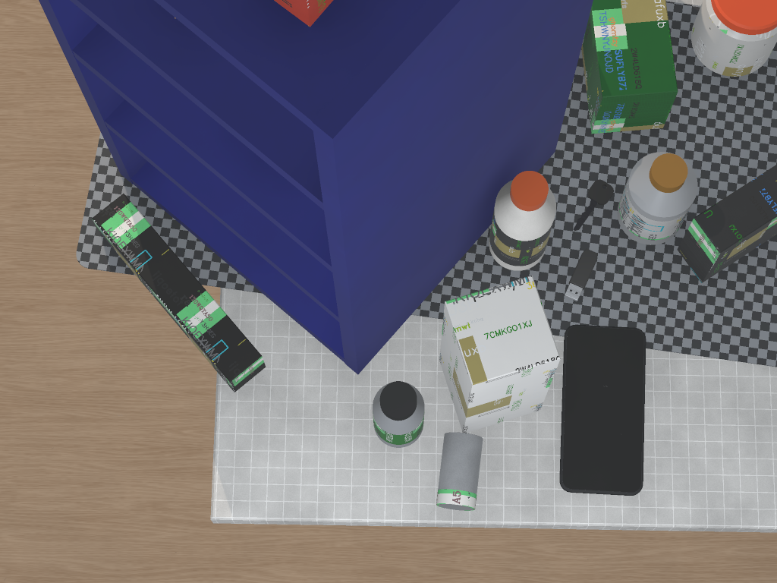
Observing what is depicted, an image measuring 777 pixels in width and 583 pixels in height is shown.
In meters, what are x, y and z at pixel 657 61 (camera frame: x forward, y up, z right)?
(1.516, 0.196, 0.229)

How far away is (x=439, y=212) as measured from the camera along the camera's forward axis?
53.02 inches

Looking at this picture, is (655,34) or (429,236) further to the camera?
(655,34)

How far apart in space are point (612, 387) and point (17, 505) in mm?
1168

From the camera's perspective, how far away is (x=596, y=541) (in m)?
2.420

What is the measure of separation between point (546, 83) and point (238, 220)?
0.872 ft

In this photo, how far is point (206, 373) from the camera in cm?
248.4

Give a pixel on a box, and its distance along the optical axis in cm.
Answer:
[179, 292], 151.4 cm

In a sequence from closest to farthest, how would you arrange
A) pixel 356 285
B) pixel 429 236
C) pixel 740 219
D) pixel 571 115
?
pixel 356 285
pixel 429 236
pixel 740 219
pixel 571 115

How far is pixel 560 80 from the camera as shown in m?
1.383

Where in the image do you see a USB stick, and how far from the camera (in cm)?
[581,274], 155.1 cm

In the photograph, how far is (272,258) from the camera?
1.400 metres

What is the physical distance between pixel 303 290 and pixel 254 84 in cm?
30.6

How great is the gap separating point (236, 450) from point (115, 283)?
3.396 ft

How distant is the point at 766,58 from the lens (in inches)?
62.81

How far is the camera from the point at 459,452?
1.491 meters

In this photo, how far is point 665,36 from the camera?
4.992 feet

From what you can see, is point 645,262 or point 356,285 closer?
point 356,285

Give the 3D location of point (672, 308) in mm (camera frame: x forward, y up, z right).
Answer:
(1553, -15, 248)
